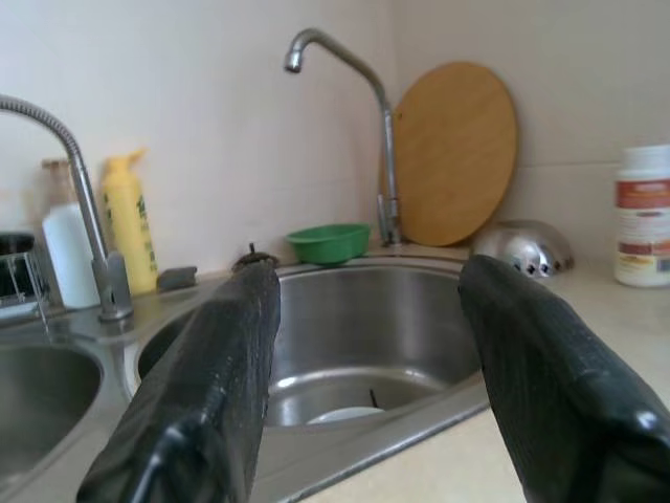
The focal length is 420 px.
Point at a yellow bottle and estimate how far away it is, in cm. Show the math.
Pixel: (121, 188)
Opposite edges: (122, 156), (137, 294)
Span in pixels = sqrt((137 - 122)^2 + (294 - 156)^2) = 139 px
True span: about 18.7 cm
Depth = focal length * true span / span in pixels = 420 * 18.7 / 139 = 56.5 cm
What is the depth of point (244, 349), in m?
0.065
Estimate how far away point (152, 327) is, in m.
0.478
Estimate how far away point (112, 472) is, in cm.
5.1
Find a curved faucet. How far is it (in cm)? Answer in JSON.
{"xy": [389, 225], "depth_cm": 71.3}
